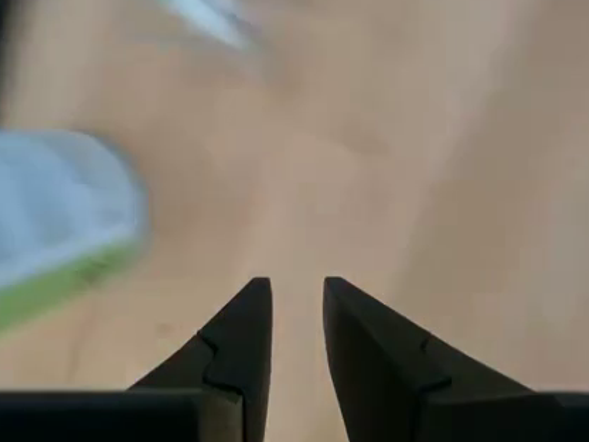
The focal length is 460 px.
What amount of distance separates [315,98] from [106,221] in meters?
0.143

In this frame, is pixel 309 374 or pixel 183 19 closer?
pixel 183 19

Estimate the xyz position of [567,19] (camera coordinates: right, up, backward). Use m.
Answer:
(0.141, 0.105, -0.248)

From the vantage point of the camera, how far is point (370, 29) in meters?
0.261

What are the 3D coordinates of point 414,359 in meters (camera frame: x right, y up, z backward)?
(0.017, -0.020, -0.069)

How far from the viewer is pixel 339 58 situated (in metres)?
0.266

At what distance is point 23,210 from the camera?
19.1cm

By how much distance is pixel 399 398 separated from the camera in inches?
2.57

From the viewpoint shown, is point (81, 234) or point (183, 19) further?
point (183, 19)

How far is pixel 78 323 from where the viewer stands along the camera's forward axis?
0.319 metres

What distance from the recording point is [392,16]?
0.848 feet

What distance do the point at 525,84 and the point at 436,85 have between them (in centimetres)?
4.6

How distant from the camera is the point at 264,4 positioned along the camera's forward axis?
0.266 m

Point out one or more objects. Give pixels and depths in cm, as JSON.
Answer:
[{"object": "station", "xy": [299, 306], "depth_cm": 29.5}]

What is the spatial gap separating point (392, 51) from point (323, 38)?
0.131ft

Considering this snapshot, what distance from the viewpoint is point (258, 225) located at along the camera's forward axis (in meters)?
0.290

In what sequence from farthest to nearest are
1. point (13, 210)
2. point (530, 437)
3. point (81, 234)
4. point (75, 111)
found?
point (75, 111), point (81, 234), point (13, 210), point (530, 437)

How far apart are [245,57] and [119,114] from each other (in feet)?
0.298
